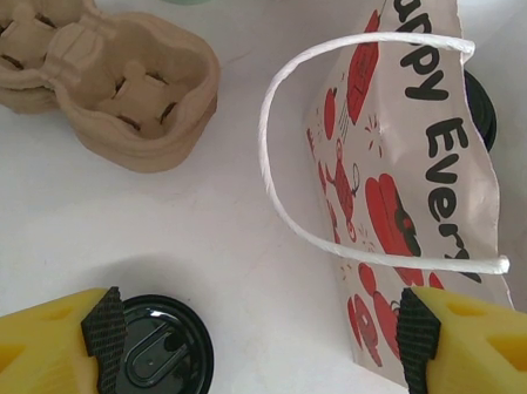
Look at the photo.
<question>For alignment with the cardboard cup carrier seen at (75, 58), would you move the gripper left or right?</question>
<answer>From what I can see, left.</answer>
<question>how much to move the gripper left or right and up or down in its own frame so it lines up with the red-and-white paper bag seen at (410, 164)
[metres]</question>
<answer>It's 0.063 m right and 0.020 m down in the gripper's frame.</answer>
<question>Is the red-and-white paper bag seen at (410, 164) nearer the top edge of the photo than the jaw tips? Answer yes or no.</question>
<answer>Yes.</answer>
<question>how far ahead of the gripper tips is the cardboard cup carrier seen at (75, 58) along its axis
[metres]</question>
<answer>0.259 m ahead.</answer>
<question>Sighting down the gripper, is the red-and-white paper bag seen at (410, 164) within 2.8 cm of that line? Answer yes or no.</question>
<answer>No</answer>
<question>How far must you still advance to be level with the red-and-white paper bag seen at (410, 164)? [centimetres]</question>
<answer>9.8 cm from the fingertips.</answer>
